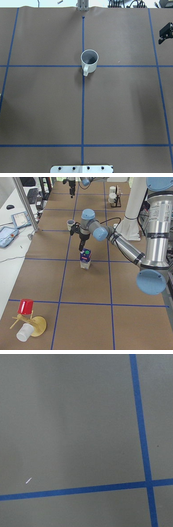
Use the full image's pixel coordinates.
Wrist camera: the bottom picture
Seen from the camera, the point at (29, 458) lies at a depth of 0.369 m.
Seen from the camera, the point at (148, 354) lies at a depth of 0.309 m.
Relative to the camera, the point at (71, 503) sits at a depth of 0.352 m.
In this image, the depth of the point at (5, 490) is roughly 0.384 m.
In this image, the depth of the point at (105, 524) is roughly 0.338 m.
